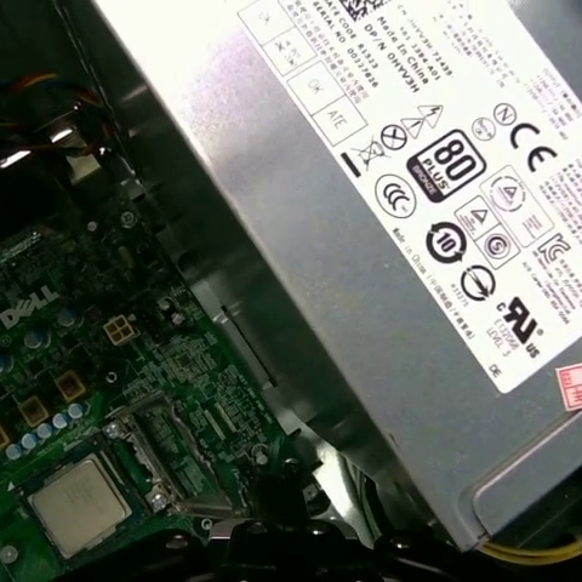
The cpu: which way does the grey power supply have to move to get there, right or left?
left
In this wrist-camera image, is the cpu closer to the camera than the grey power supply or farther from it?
farther
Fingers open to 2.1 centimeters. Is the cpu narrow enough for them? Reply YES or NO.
NO
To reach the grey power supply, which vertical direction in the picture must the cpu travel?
up
